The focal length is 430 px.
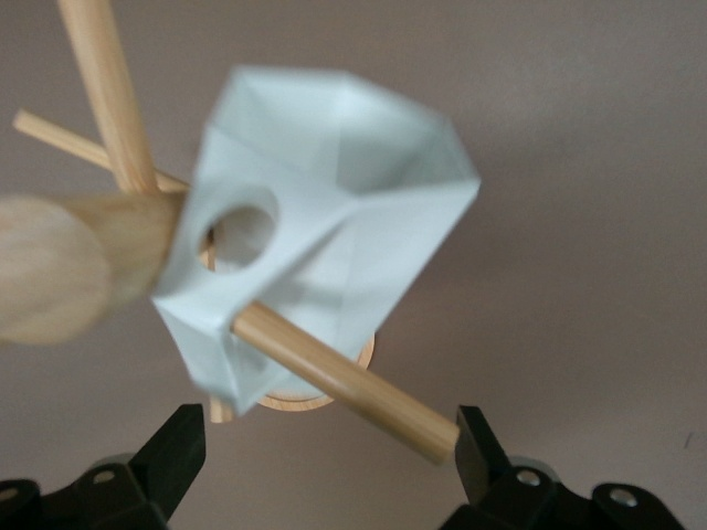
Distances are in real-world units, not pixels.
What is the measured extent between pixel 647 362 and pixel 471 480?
38.8 centimetres

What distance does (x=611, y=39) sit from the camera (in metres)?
0.357

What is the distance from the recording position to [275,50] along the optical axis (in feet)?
1.090

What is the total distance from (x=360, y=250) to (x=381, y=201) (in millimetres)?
16

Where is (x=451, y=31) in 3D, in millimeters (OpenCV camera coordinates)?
(76, -192, 343)

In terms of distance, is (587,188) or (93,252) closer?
(93,252)

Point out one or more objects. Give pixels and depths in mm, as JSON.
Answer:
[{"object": "round post", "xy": [66, 266], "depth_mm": 68}, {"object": "thin peg", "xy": [354, 387], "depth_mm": 93}, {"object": "cup", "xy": [333, 211], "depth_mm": 110}]

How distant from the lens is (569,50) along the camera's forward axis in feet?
1.166

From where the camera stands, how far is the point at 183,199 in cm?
12.9

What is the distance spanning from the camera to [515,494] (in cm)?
9.9

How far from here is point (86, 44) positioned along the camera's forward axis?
0.091m

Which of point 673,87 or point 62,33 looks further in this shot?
point 673,87

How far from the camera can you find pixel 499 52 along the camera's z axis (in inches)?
13.79

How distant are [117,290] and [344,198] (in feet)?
0.189

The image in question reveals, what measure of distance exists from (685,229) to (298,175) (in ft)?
1.417

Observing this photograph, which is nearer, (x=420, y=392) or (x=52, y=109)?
(x=52, y=109)

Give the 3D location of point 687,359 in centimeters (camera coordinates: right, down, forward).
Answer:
(33.2, 9.0, 42.6)

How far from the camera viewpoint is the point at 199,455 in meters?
0.148
